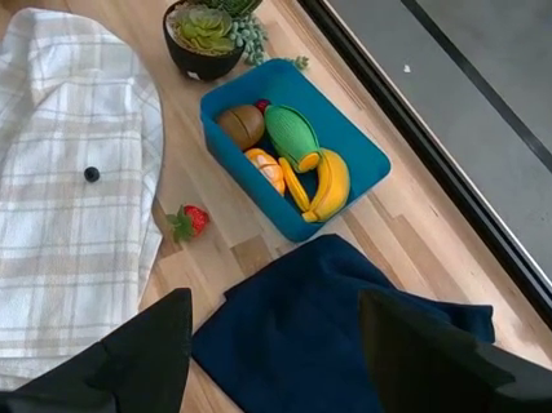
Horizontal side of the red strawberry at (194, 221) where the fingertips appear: right
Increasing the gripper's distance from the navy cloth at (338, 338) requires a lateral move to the left.
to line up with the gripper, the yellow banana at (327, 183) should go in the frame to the left.
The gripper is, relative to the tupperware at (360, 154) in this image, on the left.
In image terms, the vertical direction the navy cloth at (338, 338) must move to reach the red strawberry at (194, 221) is up.
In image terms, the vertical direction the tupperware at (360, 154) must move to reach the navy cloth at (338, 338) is down.
